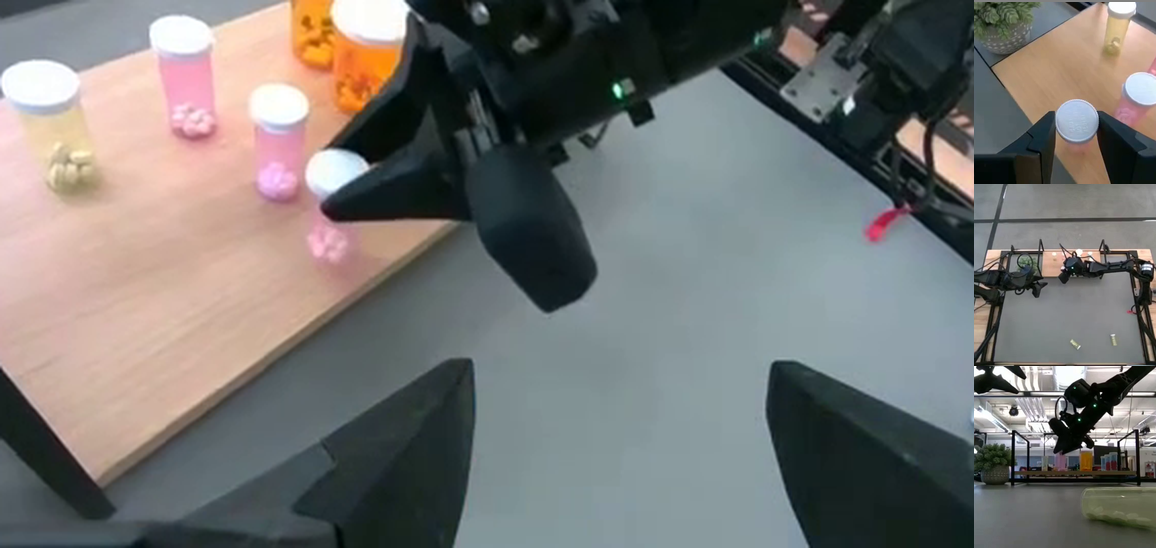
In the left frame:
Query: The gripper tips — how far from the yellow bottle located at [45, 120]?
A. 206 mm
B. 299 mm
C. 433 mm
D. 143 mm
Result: B.
